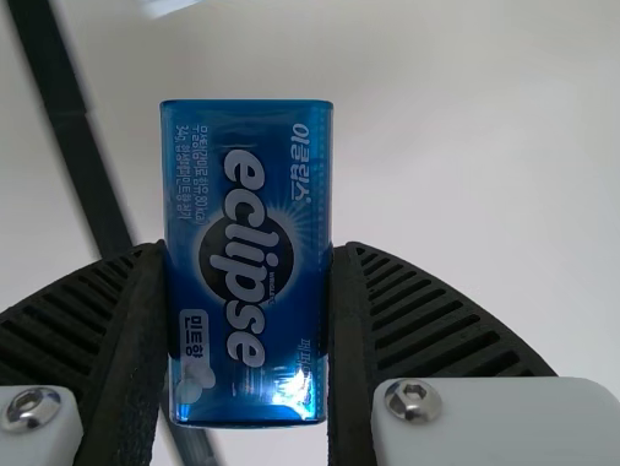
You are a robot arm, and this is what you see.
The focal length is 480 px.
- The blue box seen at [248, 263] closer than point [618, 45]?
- yes
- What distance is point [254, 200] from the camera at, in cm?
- It's 10.1 centimetres away.
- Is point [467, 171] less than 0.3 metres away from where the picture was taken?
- yes
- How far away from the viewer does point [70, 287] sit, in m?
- Close to 0.093 metres.
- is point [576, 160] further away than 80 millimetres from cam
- yes
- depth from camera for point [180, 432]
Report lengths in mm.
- About 211 millimetres.
